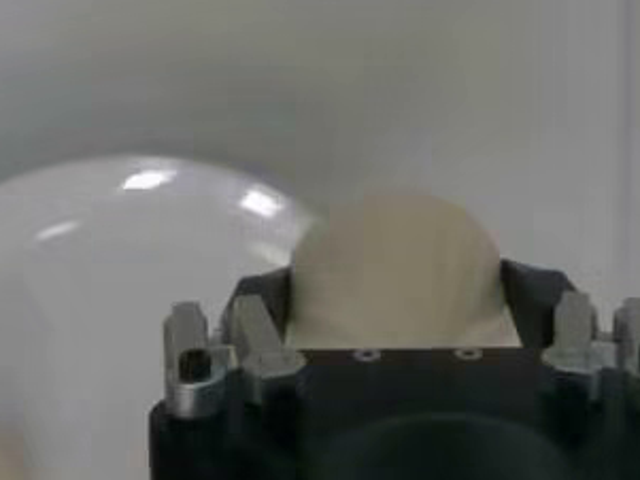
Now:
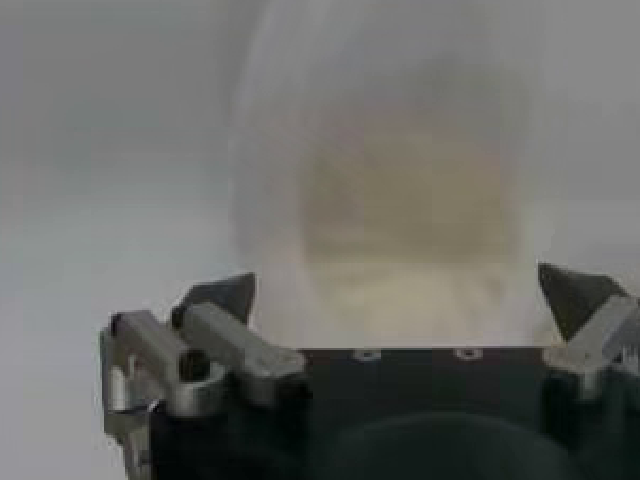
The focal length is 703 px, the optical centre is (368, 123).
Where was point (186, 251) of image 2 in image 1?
out of view
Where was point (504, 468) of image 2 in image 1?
on the gripper
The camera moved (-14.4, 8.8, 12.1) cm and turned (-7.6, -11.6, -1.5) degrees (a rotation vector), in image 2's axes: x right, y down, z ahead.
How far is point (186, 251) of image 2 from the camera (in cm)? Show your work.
In image 1: out of view, so can't triangulate
Depth by eye ≈ 26.1 cm
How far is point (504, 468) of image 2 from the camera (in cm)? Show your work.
In image 1: it moves with the camera, so can't triangulate
Depth by eye ≈ 12.6 cm
